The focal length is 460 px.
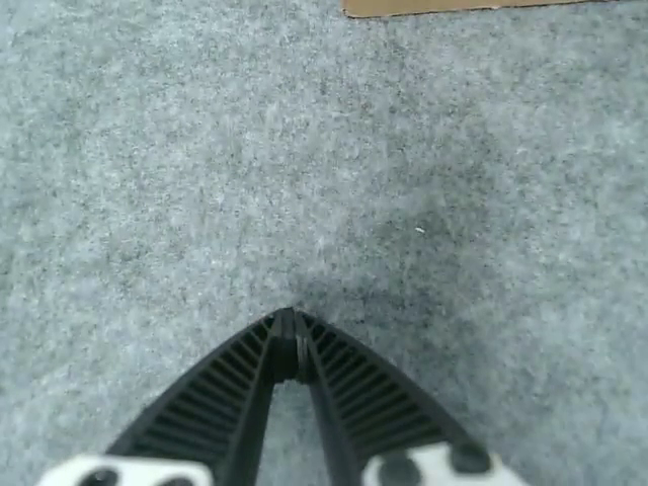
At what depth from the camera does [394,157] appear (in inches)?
6.99

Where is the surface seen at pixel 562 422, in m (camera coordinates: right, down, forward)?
(0.078, 0.059, 0.150)

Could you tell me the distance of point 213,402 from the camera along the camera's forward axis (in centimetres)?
9.2

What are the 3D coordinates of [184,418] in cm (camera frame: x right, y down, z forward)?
(-2.6, 3.4, 8.8)

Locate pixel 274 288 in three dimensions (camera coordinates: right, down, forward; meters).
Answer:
(-0.017, 0.016, 0.161)

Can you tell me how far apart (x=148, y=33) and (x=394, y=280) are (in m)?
0.144

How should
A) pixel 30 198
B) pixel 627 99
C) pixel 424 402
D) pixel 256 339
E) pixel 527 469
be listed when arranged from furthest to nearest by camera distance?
pixel 627 99, pixel 30 198, pixel 527 469, pixel 256 339, pixel 424 402

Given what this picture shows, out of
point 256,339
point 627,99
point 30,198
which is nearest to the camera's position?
point 256,339

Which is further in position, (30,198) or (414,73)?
(414,73)

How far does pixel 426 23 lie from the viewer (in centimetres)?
19.8

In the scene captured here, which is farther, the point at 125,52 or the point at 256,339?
the point at 125,52

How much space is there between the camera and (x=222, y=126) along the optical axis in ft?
0.588

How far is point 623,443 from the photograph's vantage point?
0.148 metres

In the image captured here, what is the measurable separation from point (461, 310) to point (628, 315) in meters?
0.059

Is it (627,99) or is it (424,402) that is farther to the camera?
(627,99)

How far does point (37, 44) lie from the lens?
0.620 feet

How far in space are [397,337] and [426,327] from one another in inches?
0.43

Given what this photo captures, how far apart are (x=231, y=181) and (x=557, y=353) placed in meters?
0.131

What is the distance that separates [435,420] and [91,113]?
0.551 ft

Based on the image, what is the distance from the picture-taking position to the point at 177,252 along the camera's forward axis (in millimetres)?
164

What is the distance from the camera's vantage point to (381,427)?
8.4cm

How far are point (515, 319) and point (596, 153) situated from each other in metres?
0.077

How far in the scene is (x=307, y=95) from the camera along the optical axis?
185mm
